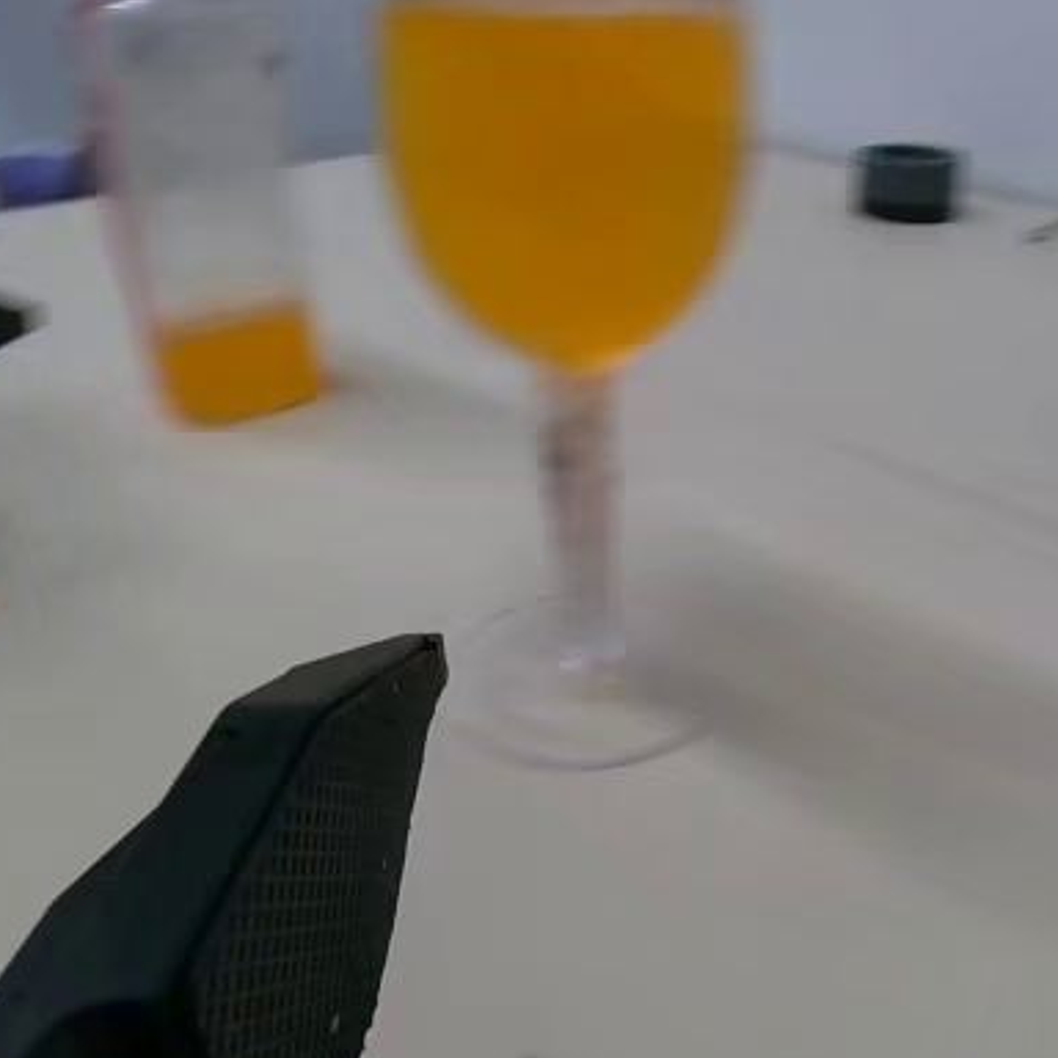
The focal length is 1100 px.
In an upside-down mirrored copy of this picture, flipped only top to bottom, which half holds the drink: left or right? left
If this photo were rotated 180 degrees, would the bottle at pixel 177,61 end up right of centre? yes
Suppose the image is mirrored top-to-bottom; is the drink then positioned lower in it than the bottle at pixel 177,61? no
